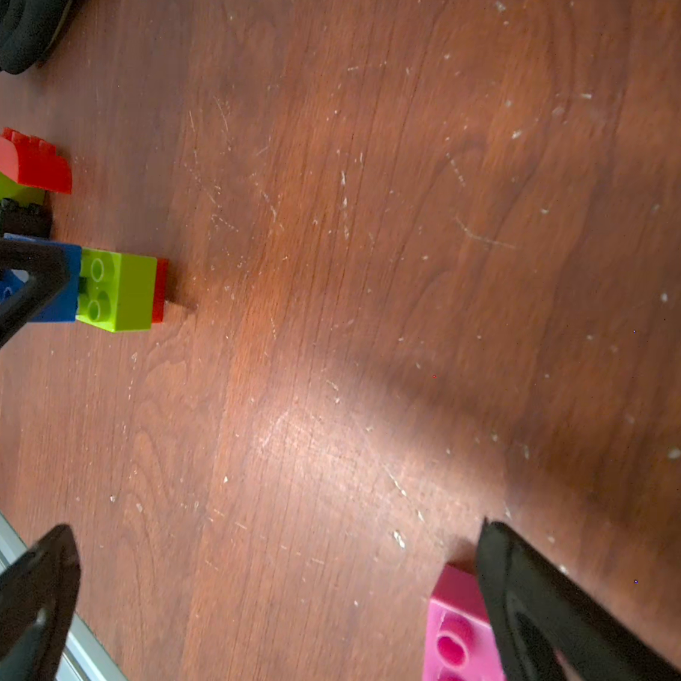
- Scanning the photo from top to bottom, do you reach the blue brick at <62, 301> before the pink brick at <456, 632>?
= yes
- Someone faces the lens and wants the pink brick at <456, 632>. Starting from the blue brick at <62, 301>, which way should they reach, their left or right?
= left
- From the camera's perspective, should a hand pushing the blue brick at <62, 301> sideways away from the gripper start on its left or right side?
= right
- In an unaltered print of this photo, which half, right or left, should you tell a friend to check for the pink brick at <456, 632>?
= right
